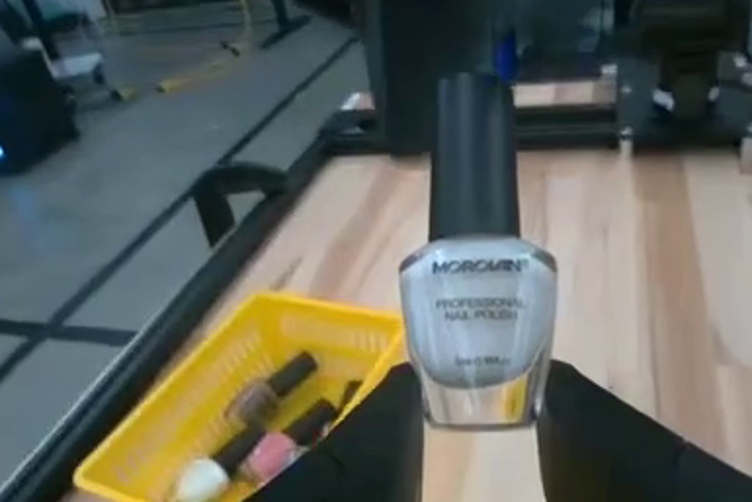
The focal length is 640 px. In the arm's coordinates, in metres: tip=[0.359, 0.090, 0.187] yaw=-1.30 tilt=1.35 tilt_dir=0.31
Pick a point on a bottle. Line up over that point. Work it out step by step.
Bottle: at (475, 321)
Spot straight below the gripper: (484, 388)
Offset right in the picture ≈ 0.000 m
Offset up in the picture ≈ -0.003 m
Picture right, in the arm's axes = (cos(yaw), sin(yaw)) = (cos(-1.30), sin(-1.30)) = (0.267, -0.964)
Picture up, in the arm's axes = (-sin(yaw), cos(yaw)) = (0.964, 0.267)
Move = offset right · picture right + offset up · picture up = 0.000 · (0.267, -0.964) + (-0.003) · (0.964, 0.267) = (-0.003, -0.001) m
New position = tip + move = (0.359, 0.090) + (-0.003, -0.001) = (0.356, 0.089) m
Length of the move = √((-0.003)² + (-0.001)²) = 0.003 m
Already lined up (within 0.02 m)? 0.003 < 0.02, so yes
